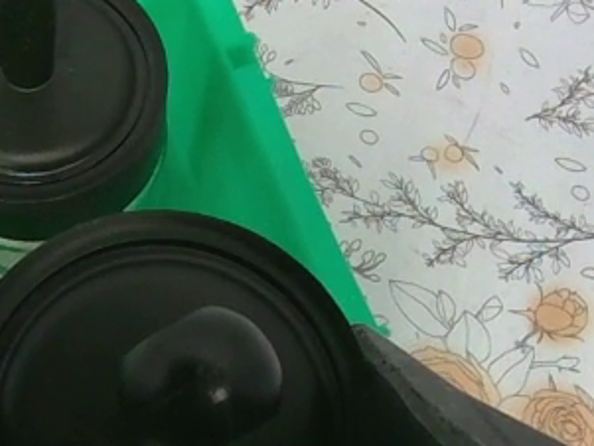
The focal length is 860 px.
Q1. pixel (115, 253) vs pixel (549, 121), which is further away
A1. Pixel (549, 121).

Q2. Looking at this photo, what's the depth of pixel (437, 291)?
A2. Around 12.0 inches.

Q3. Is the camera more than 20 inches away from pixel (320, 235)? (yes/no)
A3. No.

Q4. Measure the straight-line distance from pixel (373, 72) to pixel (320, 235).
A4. Around 5.1 inches.

